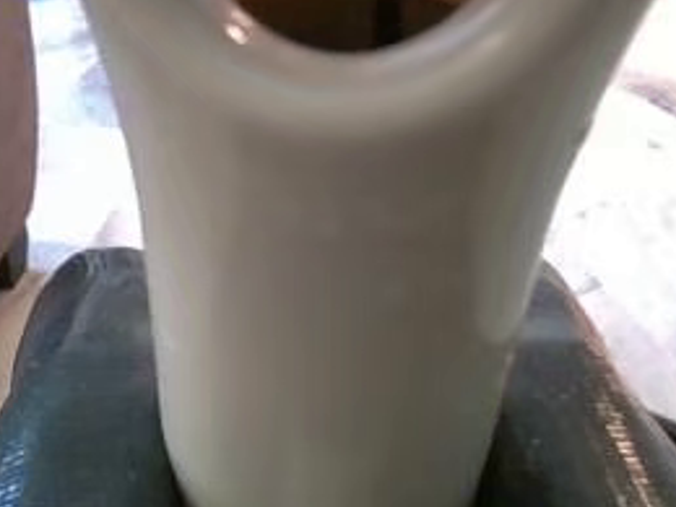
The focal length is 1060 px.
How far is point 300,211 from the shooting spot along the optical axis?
0.210 ft

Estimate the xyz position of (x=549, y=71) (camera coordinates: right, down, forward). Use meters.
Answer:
(0.012, -0.011, 0.064)

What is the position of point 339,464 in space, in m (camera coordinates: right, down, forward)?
(0.000, 0.012, 0.061)

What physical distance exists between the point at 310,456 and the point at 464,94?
0.073 feet

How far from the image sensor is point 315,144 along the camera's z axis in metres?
0.062

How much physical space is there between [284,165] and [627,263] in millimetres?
1245

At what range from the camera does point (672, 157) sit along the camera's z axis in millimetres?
1431

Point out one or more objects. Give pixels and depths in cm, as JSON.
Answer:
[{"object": "broom handle", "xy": [328, 126], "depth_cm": 6.1}]

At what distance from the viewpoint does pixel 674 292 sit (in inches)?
48.18

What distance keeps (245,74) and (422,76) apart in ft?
0.033

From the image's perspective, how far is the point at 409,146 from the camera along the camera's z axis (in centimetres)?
6.2

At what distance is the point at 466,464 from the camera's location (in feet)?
0.214

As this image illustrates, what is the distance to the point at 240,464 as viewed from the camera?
61 mm

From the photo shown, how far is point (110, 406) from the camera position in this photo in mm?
67
